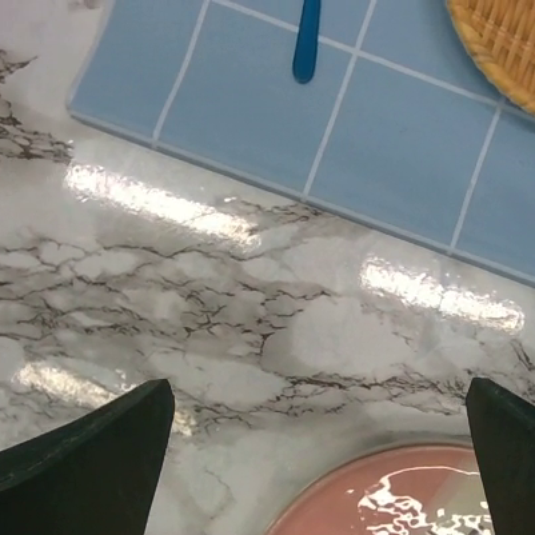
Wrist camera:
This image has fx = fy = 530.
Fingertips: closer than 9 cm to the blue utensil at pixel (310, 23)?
Nope.

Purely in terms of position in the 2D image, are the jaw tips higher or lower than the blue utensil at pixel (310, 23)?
Lower.

